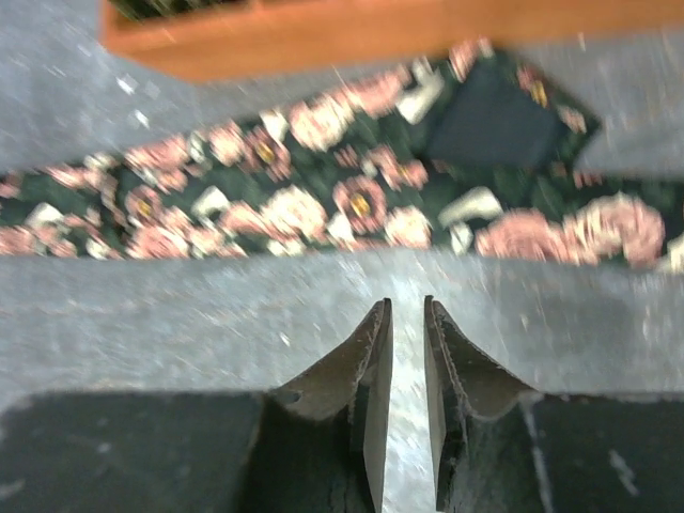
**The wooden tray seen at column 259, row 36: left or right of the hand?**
left

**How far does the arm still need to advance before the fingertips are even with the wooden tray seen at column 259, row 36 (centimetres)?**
10.6 cm

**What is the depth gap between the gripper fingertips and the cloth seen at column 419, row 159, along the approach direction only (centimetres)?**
7.4 cm

